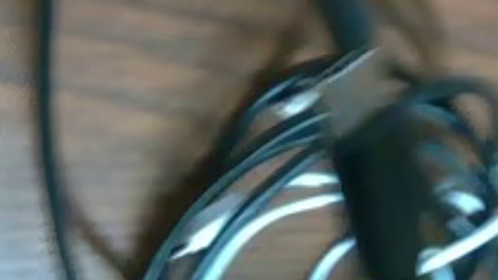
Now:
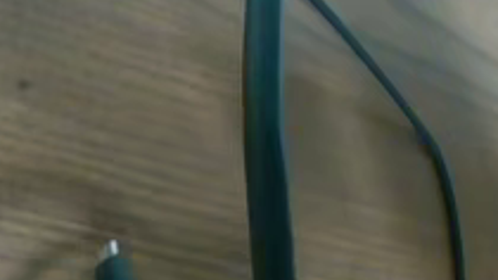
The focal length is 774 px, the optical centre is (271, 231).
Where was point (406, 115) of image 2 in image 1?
out of view
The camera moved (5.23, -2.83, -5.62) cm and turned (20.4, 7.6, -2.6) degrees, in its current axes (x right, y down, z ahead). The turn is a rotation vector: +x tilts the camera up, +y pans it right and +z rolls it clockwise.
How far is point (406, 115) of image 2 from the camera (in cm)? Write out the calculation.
Same point in image 1: out of view, so can't triangulate
Depth by eye ~ 38.9 cm
